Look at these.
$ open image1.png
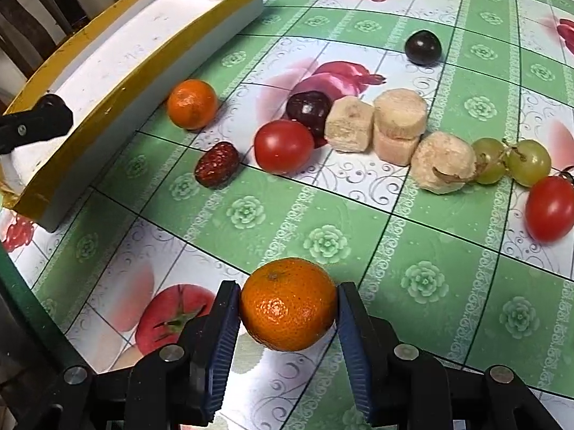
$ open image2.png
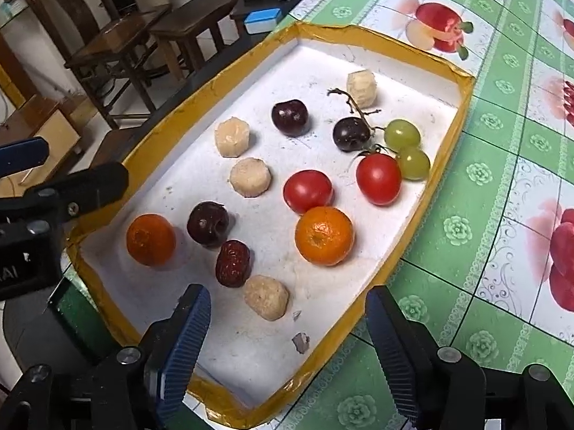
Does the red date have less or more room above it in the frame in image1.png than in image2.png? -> less
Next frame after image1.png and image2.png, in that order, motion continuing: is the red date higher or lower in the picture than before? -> lower
